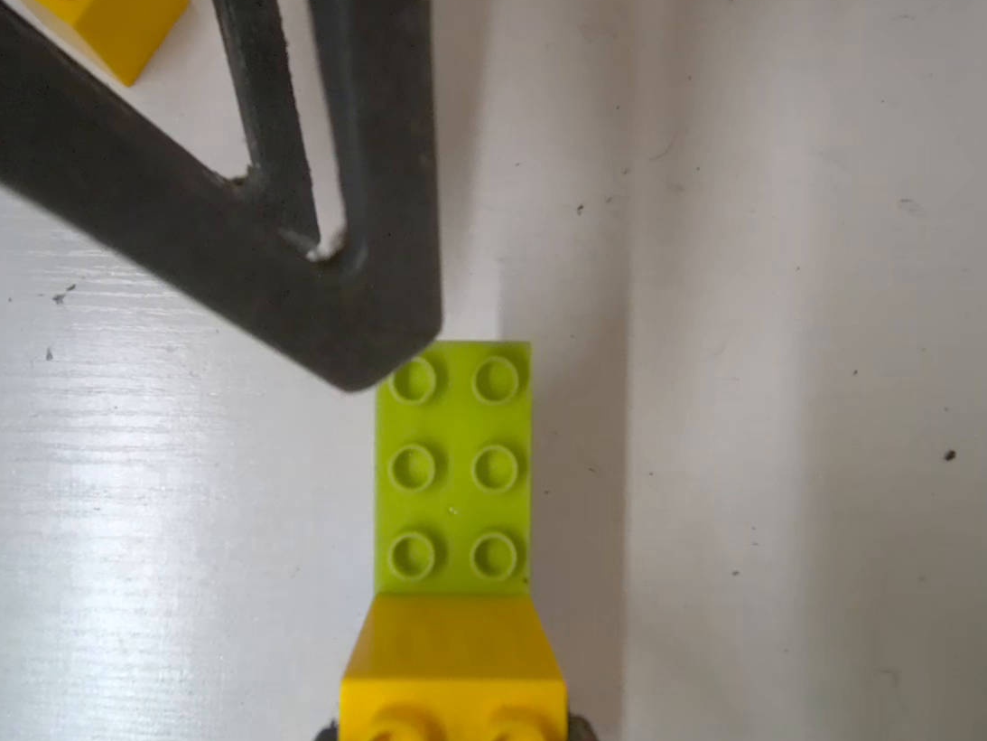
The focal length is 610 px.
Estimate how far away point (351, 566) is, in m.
0.181
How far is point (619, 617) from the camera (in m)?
0.186
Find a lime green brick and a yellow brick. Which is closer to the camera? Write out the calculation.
Lime green brick: pixel (458, 398), depth ≈ 12.2 cm
Yellow brick: pixel (452, 685), depth ≈ 8.4 cm
Comparison: 8.4 < 12.2
Answer: yellow brick
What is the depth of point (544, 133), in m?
0.184
